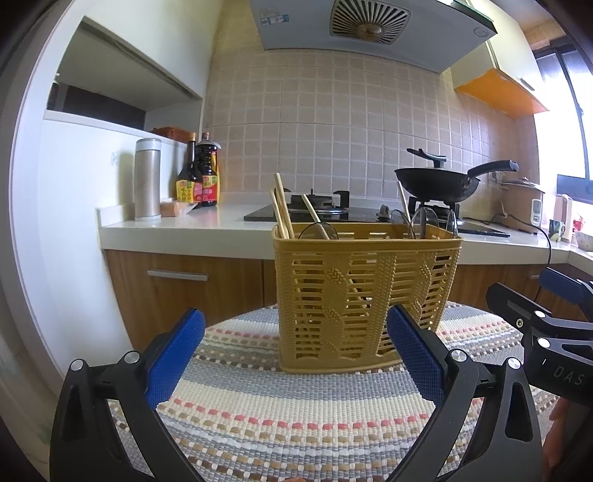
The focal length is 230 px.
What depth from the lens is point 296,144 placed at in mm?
879

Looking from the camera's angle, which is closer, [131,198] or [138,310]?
[138,310]

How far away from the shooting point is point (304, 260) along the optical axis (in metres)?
0.178

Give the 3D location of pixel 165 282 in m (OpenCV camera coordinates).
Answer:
(-0.267, 0.075, 0.405)

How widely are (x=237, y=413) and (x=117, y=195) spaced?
55.6cm

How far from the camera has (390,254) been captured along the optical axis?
6.89 inches

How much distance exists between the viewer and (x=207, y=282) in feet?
1.309

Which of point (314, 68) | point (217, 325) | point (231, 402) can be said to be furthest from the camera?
point (314, 68)

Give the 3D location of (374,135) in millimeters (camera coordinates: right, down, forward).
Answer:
(333, -472, 856)

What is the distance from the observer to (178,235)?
0.370 metres

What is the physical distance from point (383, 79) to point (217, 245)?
39.82 inches

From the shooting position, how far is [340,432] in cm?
13.9

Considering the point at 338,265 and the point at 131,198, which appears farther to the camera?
the point at 131,198

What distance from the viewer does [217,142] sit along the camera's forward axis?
2.888 feet

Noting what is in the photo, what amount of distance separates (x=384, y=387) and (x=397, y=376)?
2.2 centimetres

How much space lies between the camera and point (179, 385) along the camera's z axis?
0.179m

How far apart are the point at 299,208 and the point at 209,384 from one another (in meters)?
0.495

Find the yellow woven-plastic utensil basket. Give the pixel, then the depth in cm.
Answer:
(366, 296), 18.6 cm
